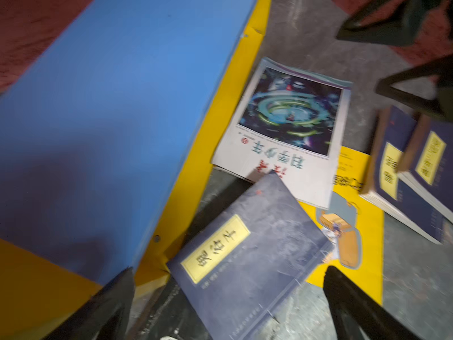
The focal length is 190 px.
1. Which side of the navy book @ (241, 266) is the inner side, facing the yellow book @ (351, 223), in the image, left or right?
right
2. If the navy book @ (241, 266)'s image x-coordinate (increasing rightward) were mistakenly reported using the yellow book @ (351, 223)'s, would the value be too large or too small?
too large
